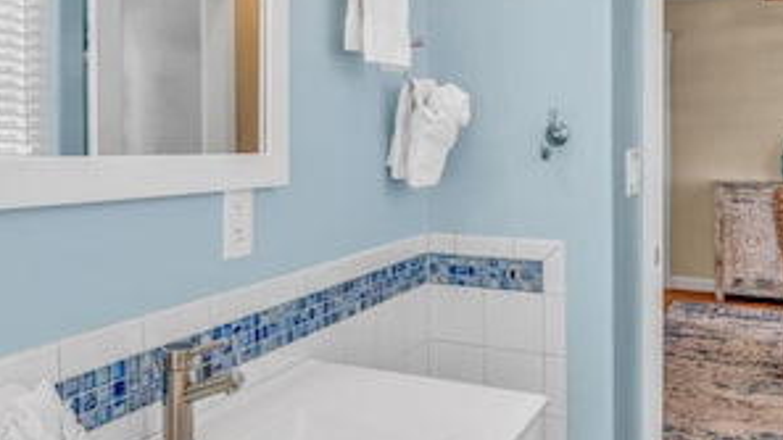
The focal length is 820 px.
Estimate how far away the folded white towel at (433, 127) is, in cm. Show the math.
Opposite edges: (437, 80), (417, 189)
True size ≈ 27.0 cm
Size in pixels = √((437 − 417)² + (189 − 80)²) = 111 px
Depth = focal length × true size ÷ size in pixels = 820 × 27.0 ÷ 111 = 199.5 cm
